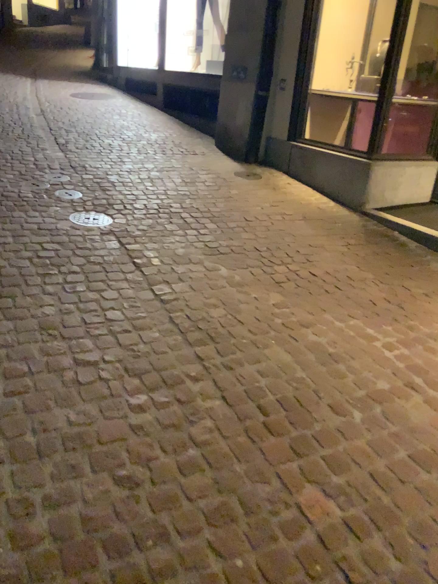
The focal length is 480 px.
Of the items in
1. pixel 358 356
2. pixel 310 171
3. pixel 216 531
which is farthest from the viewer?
pixel 310 171

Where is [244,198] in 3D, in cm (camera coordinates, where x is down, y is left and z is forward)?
(-78, -23, 430)

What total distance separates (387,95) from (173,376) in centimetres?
328

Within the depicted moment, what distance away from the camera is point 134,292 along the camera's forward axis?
2615 millimetres

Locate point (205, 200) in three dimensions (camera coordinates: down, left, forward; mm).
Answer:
(-726, 110, 4117)

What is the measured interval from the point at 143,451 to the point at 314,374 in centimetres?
88

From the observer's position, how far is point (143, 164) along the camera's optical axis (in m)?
4.74

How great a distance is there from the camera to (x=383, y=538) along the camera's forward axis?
4.88ft

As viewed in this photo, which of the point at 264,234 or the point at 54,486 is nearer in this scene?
the point at 54,486

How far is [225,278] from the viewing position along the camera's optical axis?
2.92 meters

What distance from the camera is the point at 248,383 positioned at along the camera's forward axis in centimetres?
207

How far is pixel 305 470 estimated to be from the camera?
1692mm

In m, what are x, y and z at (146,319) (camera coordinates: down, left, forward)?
(0.17, 0.36, 2.39)

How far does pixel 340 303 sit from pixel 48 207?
2.17 m

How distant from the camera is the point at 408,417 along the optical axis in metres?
1.99

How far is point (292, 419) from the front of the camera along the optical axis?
1.91 meters

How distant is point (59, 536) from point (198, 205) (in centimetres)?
300

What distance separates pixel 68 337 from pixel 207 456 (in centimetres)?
87

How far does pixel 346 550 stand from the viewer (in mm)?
1443

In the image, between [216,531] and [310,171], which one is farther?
[310,171]

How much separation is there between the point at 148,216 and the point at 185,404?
2034 millimetres

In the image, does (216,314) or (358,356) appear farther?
(216,314)

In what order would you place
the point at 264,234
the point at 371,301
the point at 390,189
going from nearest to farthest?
the point at 371,301 → the point at 264,234 → the point at 390,189
